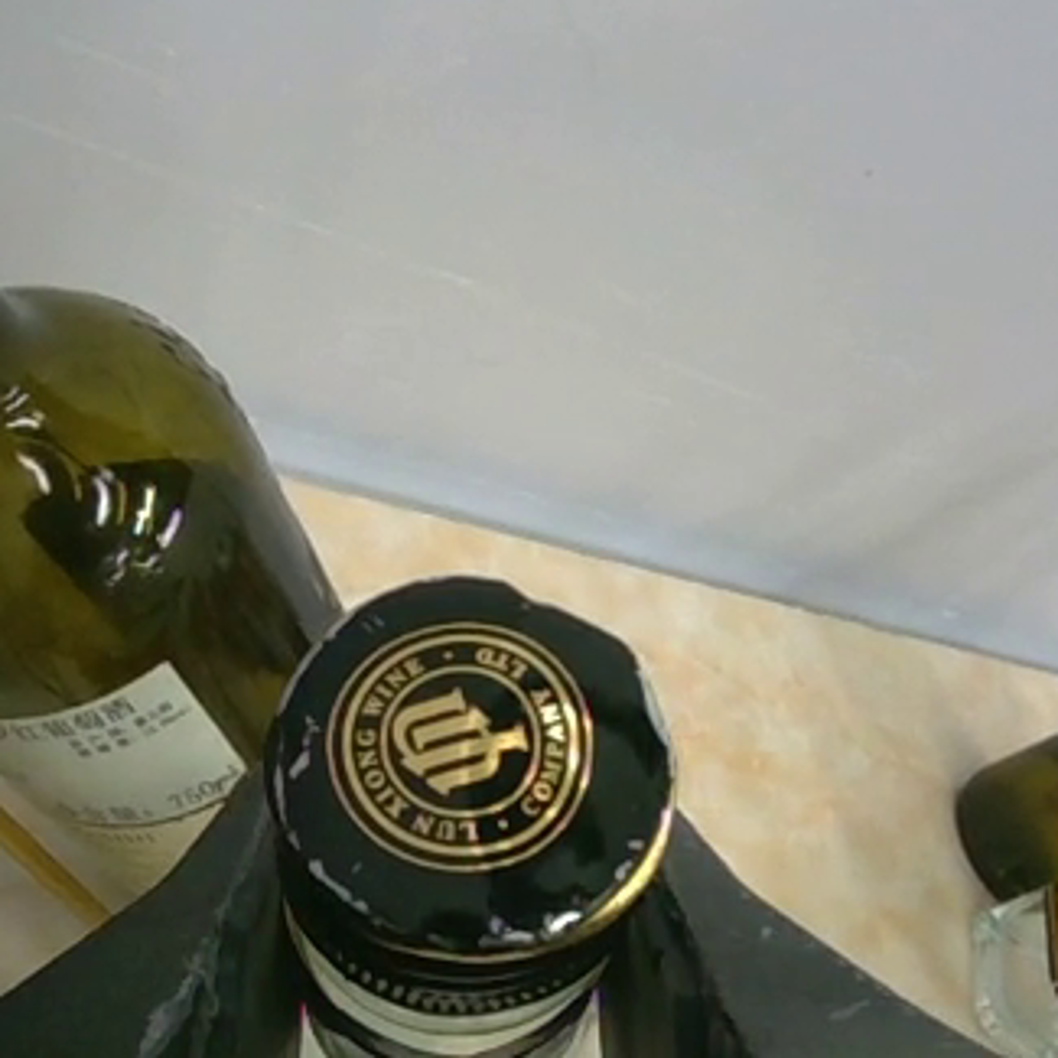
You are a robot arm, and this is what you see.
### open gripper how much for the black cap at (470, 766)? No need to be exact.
~30 mm

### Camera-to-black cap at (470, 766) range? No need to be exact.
~104 mm

